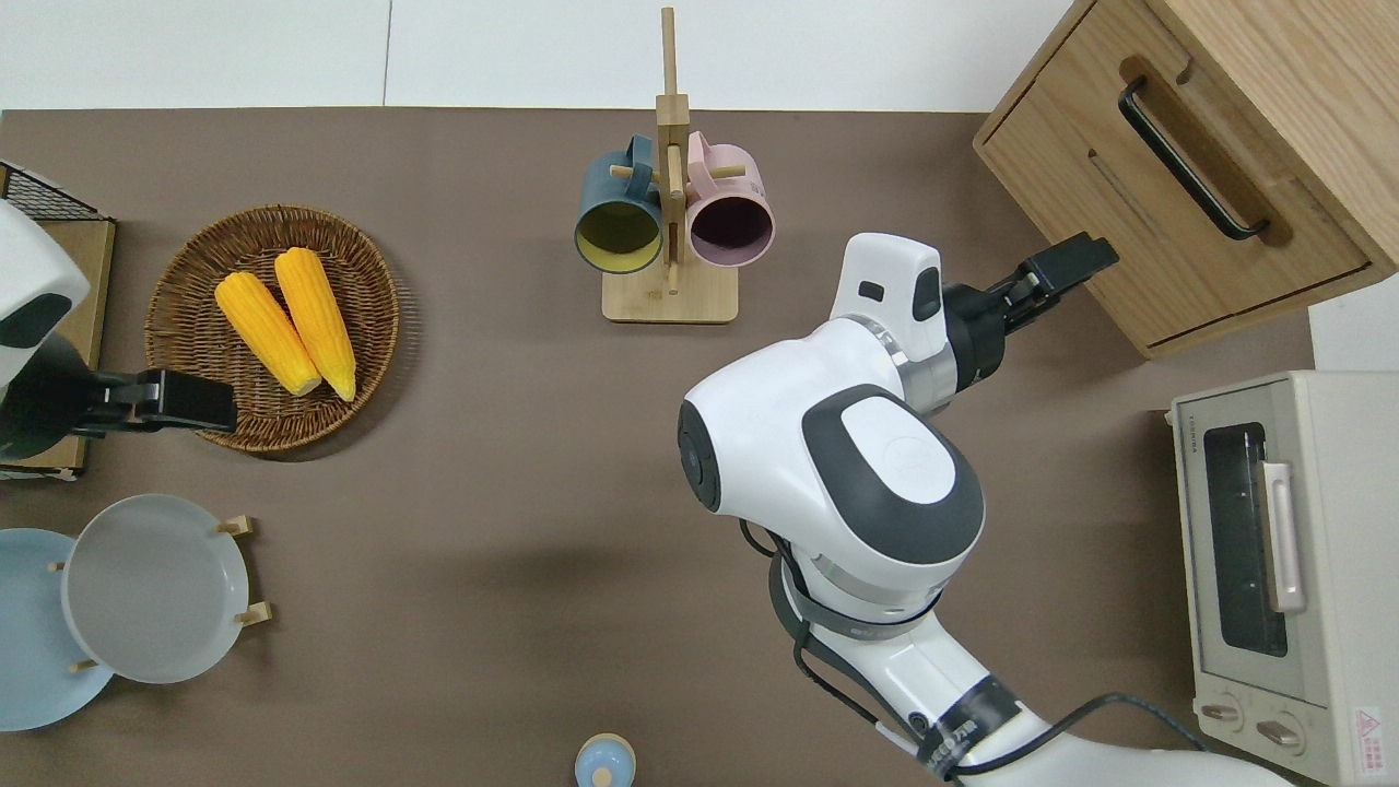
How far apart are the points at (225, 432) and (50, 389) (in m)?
0.131
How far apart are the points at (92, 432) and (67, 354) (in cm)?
5.7
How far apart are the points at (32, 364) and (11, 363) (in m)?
0.031
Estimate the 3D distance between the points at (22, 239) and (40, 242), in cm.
0.7
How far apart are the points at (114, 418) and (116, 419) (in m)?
0.001
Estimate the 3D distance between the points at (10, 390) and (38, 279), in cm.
6.8
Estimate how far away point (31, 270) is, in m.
0.351
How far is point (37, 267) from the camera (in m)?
0.352
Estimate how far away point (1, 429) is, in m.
0.379
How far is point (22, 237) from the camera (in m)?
0.356
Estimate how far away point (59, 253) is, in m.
0.362
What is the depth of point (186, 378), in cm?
45.3
